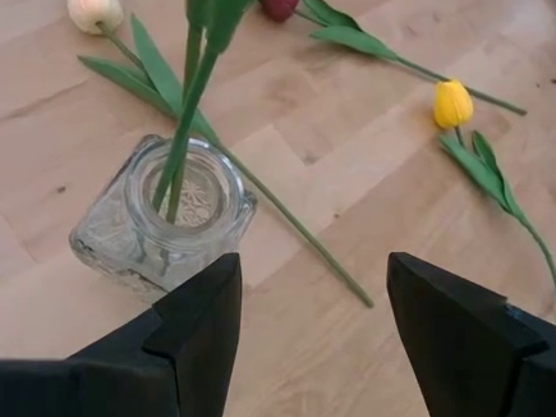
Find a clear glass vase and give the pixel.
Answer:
(169, 214)

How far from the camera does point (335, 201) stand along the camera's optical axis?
33.9 centimetres

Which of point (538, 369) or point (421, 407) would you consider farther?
point (421, 407)

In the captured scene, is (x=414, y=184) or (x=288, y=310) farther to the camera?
(x=414, y=184)

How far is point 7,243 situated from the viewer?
242mm

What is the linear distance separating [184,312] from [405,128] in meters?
0.36

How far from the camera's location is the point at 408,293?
91 mm

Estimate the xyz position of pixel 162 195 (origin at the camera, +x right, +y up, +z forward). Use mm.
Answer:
(-44, 5, 159)

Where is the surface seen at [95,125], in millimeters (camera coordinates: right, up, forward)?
(-126, 57, 283)

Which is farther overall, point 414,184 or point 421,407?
point 414,184

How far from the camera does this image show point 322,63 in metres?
0.38

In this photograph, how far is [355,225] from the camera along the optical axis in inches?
13.32

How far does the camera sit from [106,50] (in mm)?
302

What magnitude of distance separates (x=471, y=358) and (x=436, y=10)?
1.624 ft

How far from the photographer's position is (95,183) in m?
0.27

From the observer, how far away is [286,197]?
0.32 metres

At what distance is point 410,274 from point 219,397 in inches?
1.90

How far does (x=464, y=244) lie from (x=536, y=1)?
40.9cm

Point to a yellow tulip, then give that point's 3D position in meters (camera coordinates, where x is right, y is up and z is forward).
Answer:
(450, 102), at (0.161, 0.099, 0.386)
